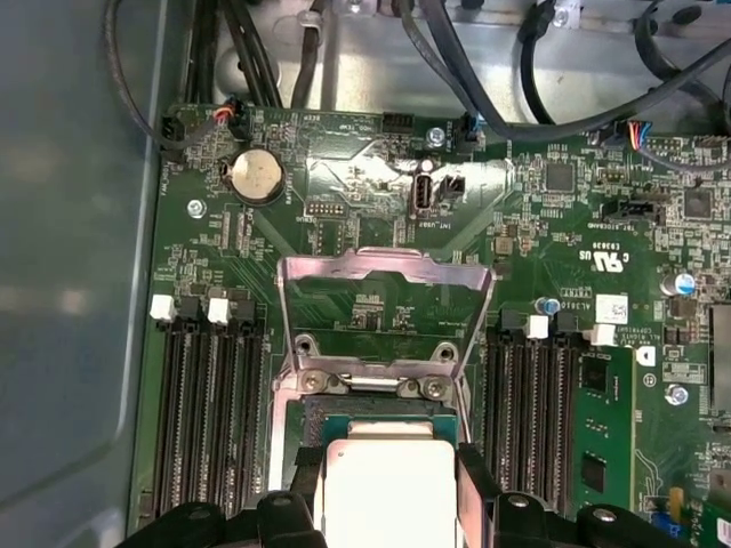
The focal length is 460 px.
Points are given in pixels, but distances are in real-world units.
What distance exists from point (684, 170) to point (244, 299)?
0.610 feet

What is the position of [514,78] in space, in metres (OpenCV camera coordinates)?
(0.068, -0.090, 0.203)

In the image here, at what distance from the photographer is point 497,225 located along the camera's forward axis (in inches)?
7.21

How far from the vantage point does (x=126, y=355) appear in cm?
16.8

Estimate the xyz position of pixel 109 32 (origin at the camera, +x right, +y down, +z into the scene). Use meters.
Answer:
(-0.080, -0.078, 0.142)

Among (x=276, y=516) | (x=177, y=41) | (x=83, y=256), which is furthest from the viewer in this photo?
(x=177, y=41)

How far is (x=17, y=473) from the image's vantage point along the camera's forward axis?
4.57 inches

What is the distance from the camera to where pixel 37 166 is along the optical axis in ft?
0.38

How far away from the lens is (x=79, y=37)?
0.425 feet

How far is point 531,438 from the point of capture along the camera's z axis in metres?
0.17

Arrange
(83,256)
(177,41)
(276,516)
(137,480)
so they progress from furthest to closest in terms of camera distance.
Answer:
(177,41)
(137,480)
(83,256)
(276,516)

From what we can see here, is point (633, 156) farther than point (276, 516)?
Yes

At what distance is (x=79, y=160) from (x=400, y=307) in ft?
0.39

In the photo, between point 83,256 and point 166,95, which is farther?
point 166,95

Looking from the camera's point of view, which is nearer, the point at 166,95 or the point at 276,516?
the point at 276,516

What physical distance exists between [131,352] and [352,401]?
85mm

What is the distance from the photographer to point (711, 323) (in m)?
0.18

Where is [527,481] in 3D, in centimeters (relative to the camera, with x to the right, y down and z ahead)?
(6.3, 7.7, 17.2)

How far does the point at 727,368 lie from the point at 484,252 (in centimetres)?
10.3

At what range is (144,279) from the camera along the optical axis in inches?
6.93

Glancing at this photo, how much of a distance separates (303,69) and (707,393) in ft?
0.71

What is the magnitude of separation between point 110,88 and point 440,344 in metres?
0.15

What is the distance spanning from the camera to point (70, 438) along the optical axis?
0.450 ft
